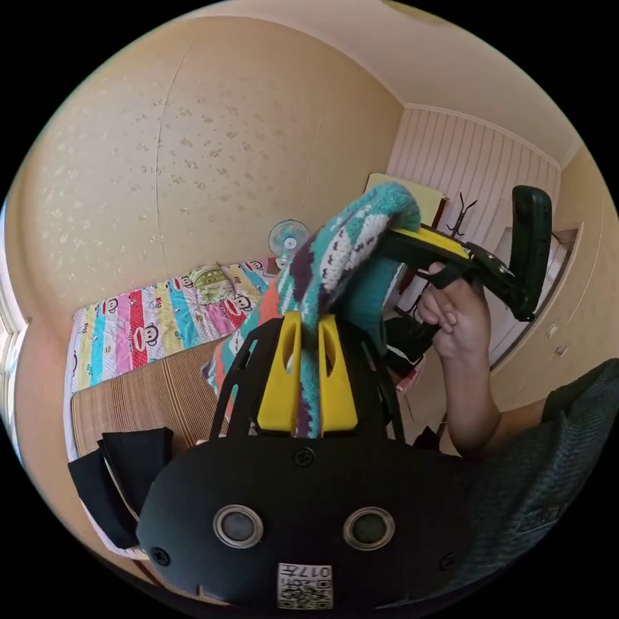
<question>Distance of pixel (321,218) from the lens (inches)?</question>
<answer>It's 78.8 in away.</answer>
